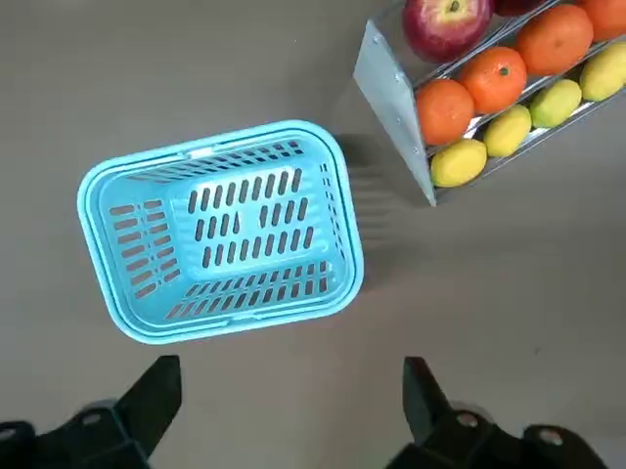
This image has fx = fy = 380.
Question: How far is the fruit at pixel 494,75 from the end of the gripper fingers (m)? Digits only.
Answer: 0.419

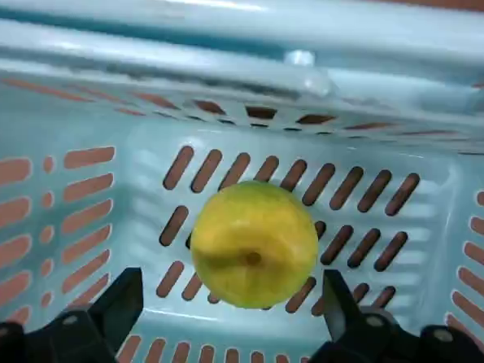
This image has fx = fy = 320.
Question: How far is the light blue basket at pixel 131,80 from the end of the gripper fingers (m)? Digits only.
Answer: 0.109

